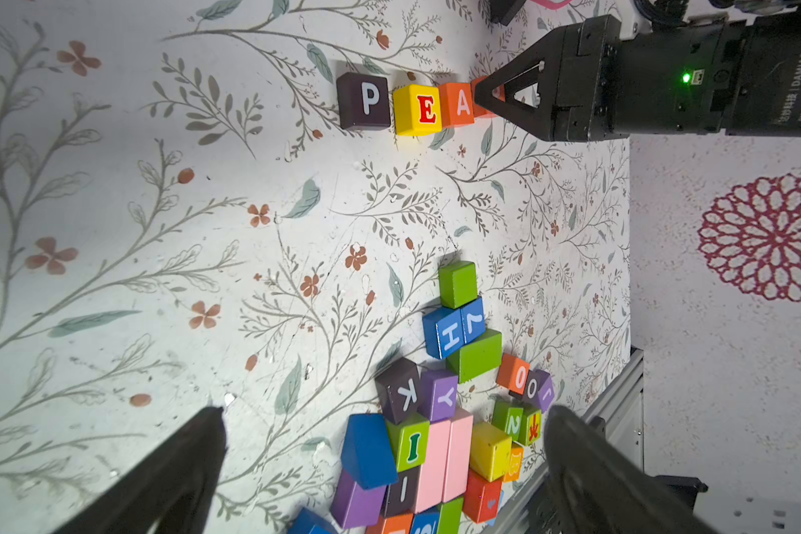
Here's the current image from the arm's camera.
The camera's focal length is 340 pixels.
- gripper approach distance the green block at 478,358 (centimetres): 15.2
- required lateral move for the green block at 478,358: right
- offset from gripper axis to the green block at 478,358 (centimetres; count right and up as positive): (6.8, -13.4)
